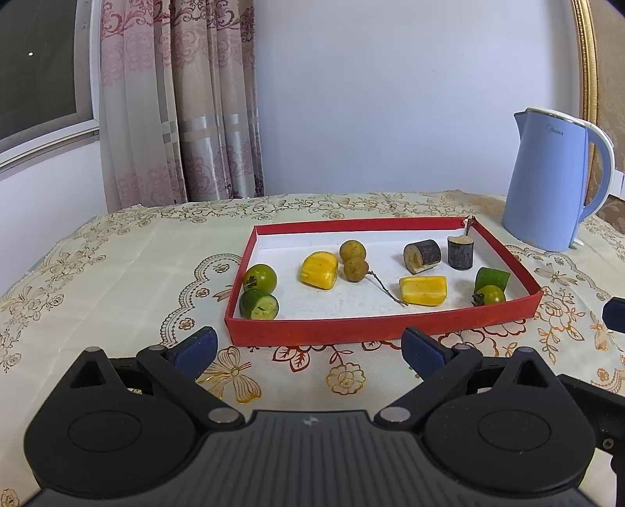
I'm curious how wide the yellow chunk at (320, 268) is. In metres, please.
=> 0.039 metres
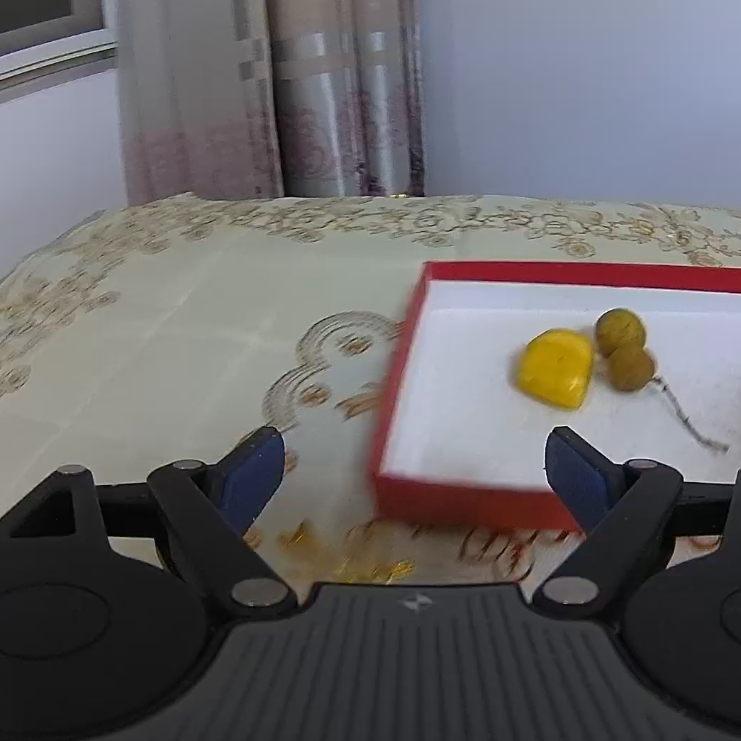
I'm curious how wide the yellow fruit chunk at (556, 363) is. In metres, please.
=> 0.039 metres
